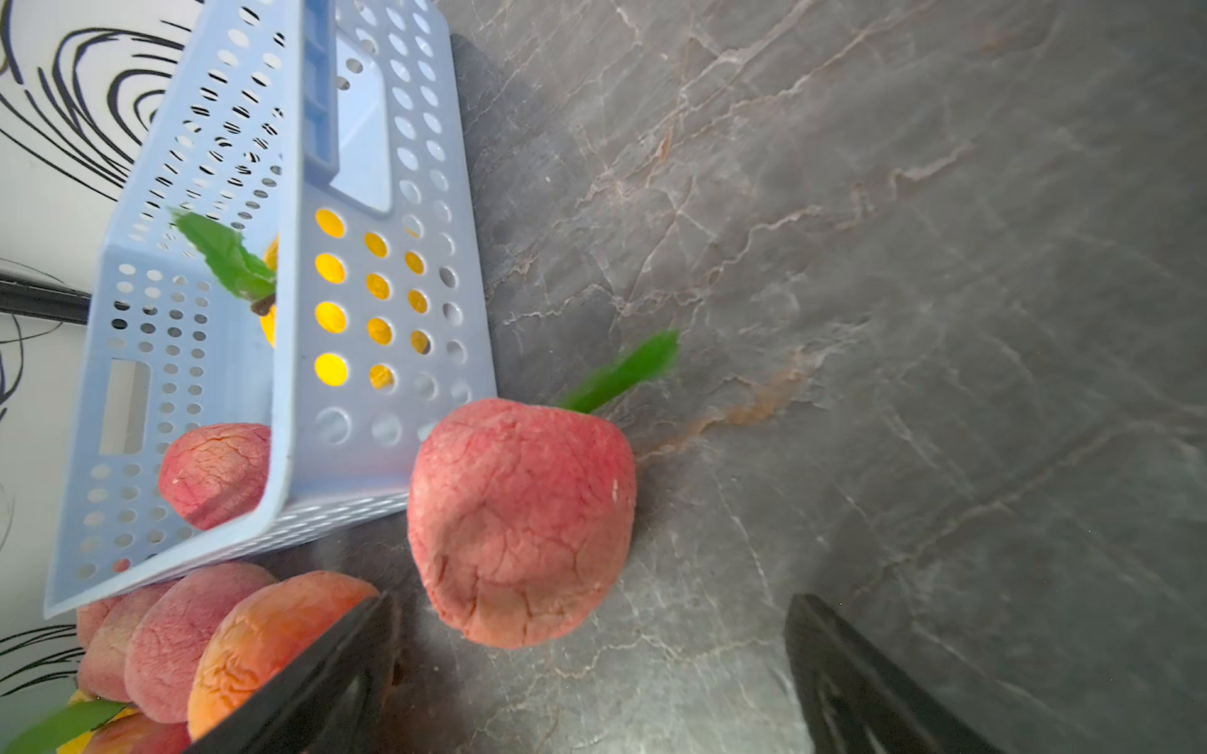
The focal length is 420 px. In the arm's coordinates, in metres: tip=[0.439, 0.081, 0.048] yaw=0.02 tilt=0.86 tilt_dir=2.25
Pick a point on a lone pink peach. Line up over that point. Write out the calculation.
Lone pink peach: at (523, 523)
Spot straight below the gripper: (667, 577)
Gap right in the picture ≈ -0.014 m
Gap up in the picture ≈ 0.018 m
Picture right, in the arm's axes = (cos(yaw), sin(yaw)) = (cos(0.02), sin(0.02)) = (1.000, 0.020)
Picture up, in the arm's axes = (-sin(yaw), cos(yaw)) = (-0.020, 1.000)
Move = gap right · picture right + gap up · picture up = -0.014 · (1.000, 0.020) + 0.018 · (-0.020, 1.000) = (-0.014, 0.018) m
Goal = tip + move = (0.439, 0.081) + (-0.014, 0.018) = (0.425, 0.099) m
Distance to move = √((-0.014)² + 0.018²) = 0.023 m
Already lined up (within 0.02 m)? 0.023 ≥ 0.02, so no
